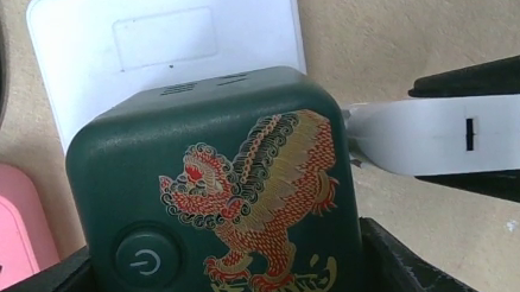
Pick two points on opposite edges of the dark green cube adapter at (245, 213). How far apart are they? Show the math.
Actual size ≈ 5.4 cm
Opposite edges: (88, 243), (352, 193)
Size in pixels = sqrt((352 - 88)^2 + (243 - 193)^2) = 269 px
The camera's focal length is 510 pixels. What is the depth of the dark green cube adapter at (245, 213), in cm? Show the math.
Depth = focal length * actual size / size in pixels = 510 * 5.4 / 269 = 10.2 cm
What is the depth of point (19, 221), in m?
0.163
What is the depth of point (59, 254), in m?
0.197
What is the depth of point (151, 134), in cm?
9.6
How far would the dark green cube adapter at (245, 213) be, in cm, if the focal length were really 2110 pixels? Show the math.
Depth = focal length * actual size / size in pixels = 2110 * 5.4 / 269 = 42.4 cm
